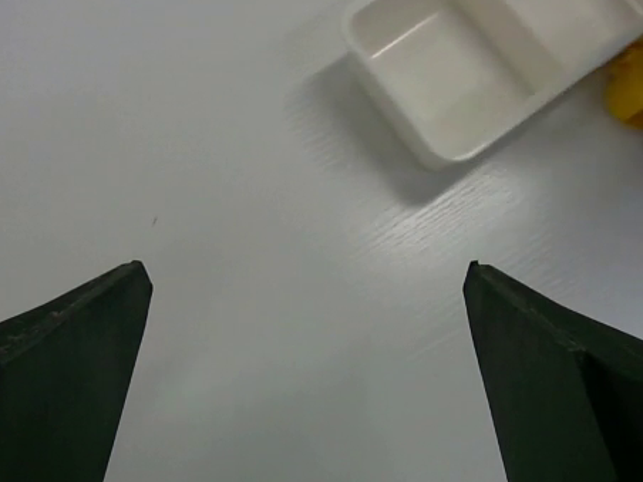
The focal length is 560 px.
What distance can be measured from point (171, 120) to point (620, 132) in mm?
265

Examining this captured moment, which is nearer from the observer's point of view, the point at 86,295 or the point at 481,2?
the point at 86,295

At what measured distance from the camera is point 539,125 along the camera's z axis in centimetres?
32.2

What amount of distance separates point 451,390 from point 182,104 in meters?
0.223

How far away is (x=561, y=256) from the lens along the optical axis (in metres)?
0.312

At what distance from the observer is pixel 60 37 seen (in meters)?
0.334

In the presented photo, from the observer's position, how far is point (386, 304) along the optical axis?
31.0 centimetres

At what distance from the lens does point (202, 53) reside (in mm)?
331

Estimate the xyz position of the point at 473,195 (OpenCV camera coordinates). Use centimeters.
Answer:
(8.7, -2.6, 31.7)

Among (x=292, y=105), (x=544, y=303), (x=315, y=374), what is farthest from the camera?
(x=292, y=105)

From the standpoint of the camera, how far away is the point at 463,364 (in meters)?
0.305

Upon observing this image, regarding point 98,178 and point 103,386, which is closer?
point 103,386

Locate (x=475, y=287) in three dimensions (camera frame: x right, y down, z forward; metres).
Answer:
(0.039, 0.012, 0.142)

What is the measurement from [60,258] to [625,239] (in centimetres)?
32.0

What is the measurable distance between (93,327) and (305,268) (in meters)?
0.198

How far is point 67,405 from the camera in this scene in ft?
0.356

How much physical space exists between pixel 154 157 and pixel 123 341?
207 mm

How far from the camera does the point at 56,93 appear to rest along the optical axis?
32.9 centimetres

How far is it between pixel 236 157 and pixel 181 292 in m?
0.083

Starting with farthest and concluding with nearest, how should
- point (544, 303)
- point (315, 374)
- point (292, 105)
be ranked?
point (292, 105)
point (315, 374)
point (544, 303)

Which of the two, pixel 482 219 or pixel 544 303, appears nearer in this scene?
pixel 544 303

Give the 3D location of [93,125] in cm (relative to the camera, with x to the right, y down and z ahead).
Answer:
(-13.4, -6.8, 32.6)

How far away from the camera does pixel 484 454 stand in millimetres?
299
